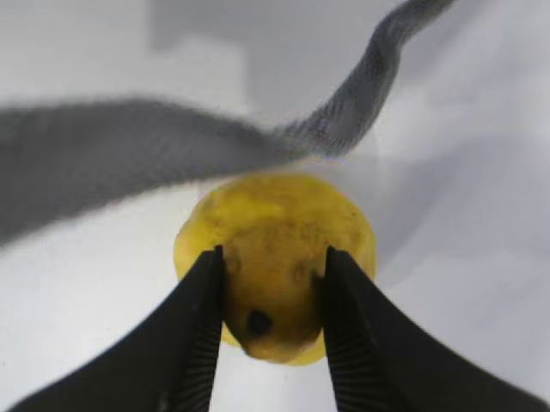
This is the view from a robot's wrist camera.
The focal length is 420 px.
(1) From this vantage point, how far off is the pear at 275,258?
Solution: 106 millimeters
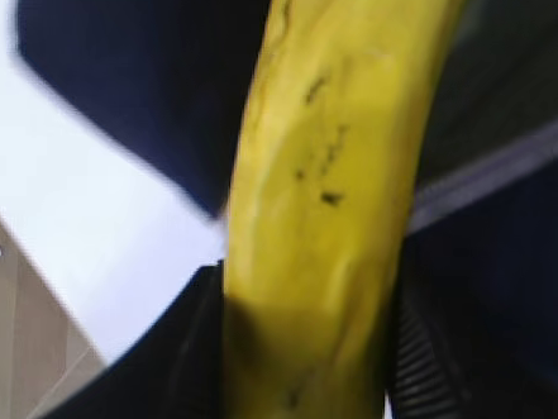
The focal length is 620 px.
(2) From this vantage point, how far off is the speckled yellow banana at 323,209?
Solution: 97 millimeters
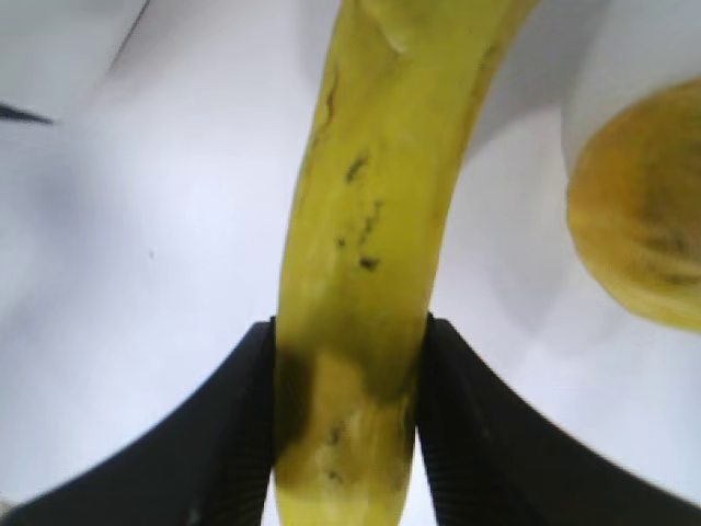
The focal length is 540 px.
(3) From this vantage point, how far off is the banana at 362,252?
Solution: 96 millimeters
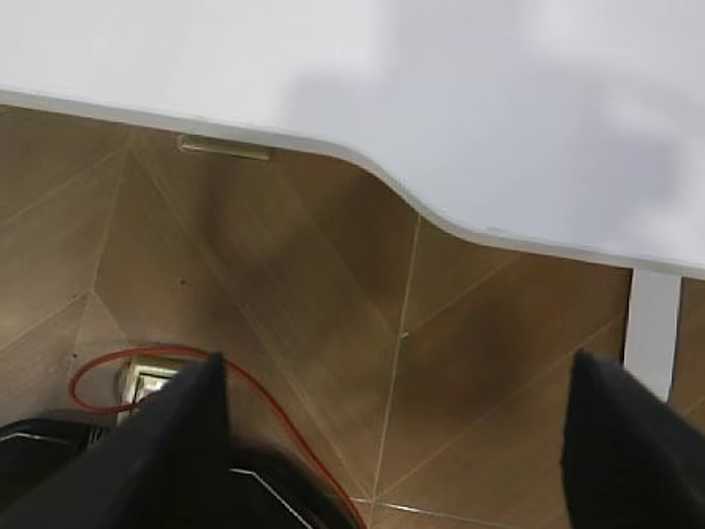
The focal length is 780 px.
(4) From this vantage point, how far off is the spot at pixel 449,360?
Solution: 1057 millimeters
